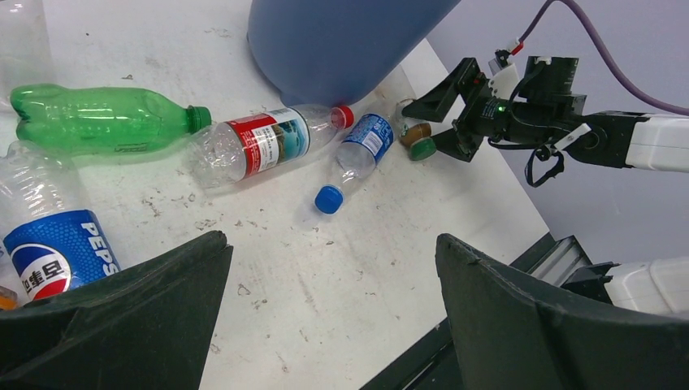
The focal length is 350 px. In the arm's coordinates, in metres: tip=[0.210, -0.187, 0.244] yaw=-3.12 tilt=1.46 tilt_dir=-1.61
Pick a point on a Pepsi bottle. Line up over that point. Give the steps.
Pepsi bottle: at (49, 244)
Spot straight below the gripper: (206, 332)
Error right in the image ≈ -0.127 m
Error up in the image ≈ 0.035 m
Image right, in the arm's axes = (cos(yaw), sin(yaw)) = (cos(-3.12), sin(-3.12)) = (-1.000, -0.022)
Image up, in the arm's axes = (-sin(yaw), cos(yaw)) = (0.022, -1.000)
Move = error right × image right + error up × image up = -0.127 × (-1.000, -0.022) + 0.035 × (0.022, -1.000) = (0.128, -0.032) m
New position = tip + move = (0.210, -0.187) + (0.128, -0.032) = (0.338, -0.219) m
Distance to move = √(0.128² + (-0.032)²) = 0.132 m
Lined up to begin with (within 0.02 m)? 0.132 ≥ 0.02, so no
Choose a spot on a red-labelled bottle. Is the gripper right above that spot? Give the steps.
Red-labelled bottle: at (261, 142)
Spot straight below the gripper: (206, 332)
Error right in the image ≈ 0.004 m
Error up in the image ≈ 0.181 m
Image right, in the arm's axes = (cos(yaw), sin(yaw)) = (cos(-3.12), sin(-3.12)) = (-1.000, -0.022)
Image up, in the arm's axes = (-sin(yaw), cos(yaw)) = (0.022, -1.000)
Move = error right × image right + error up × image up = 0.004 × (-1.000, -0.022) + 0.181 × (0.022, -1.000) = (0.000, -0.181) m
New position = tip + move = (0.210, -0.187) + (0.000, -0.181) = (0.210, -0.368) m
Distance to move = √(0.000² + (-0.181)²) = 0.181 m
Lined up (within 0.02 m)? 0.181 ≥ 0.02, so no
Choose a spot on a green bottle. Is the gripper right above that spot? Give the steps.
Green bottle: at (97, 118)
Spot straight below the gripper: (206, 332)
Error right in the image ≈ -0.139 m
Error up in the image ≈ 0.155 m
Image right, in the arm's axes = (cos(yaw), sin(yaw)) = (cos(-3.12), sin(-3.12)) = (-1.000, -0.022)
Image up, in the arm's axes = (-sin(yaw), cos(yaw)) = (0.022, -1.000)
Move = error right × image right + error up × image up = -0.139 × (-1.000, -0.022) + 0.155 × (0.022, -1.000) = (0.142, -0.152) m
New position = tip + move = (0.210, -0.187) + (0.142, -0.152) = (0.352, -0.339) m
Distance to move = √(0.142² + (-0.152)²) = 0.208 m
Lined up (within 0.02 m)? 0.208 ≥ 0.02, so no
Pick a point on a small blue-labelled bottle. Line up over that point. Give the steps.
Small blue-labelled bottle: at (364, 146)
Spot straight below the gripper: (206, 332)
Error right in the image ≈ 0.137 m
Error up in the image ≈ 0.237 m
Image right, in the arm's axes = (cos(yaw), sin(yaw)) = (cos(-3.12), sin(-3.12)) = (-1.000, -0.022)
Image up, in the arm's axes = (-sin(yaw), cos(yaw)) = (0.022, -1.000)
Move = error right × image right + error up × image up = 0.137 × (-1.000, -0.022) + 0.237 × (0.022, -1.000) = (-0.132, -0.240) m
New position = tip + move = (0.210, -0.187) + (-0.132, -0.240) = (0.078, -0.427) m
Distance to move = √((-0.132)² + (-0.240)²) = 0.274 m
Lined up to begin with (within 0.02 m)? 0.274 ≥ 0.02, so no
